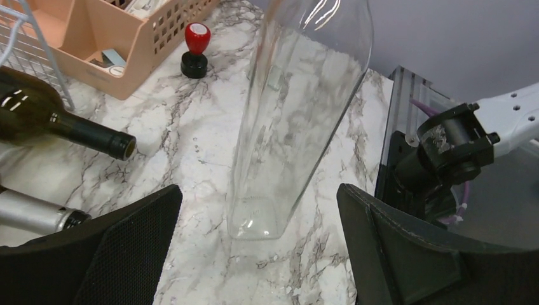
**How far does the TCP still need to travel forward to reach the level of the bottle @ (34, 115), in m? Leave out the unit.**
0.120

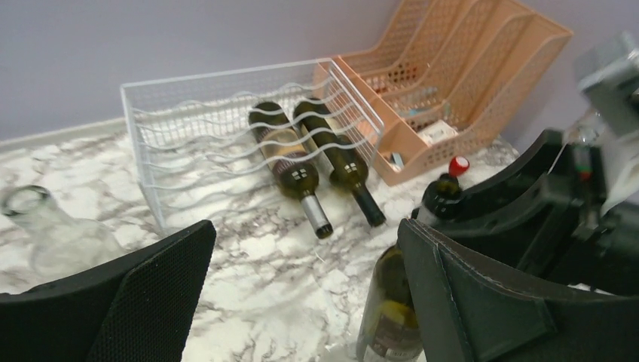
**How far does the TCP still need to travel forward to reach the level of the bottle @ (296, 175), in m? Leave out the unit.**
0.281

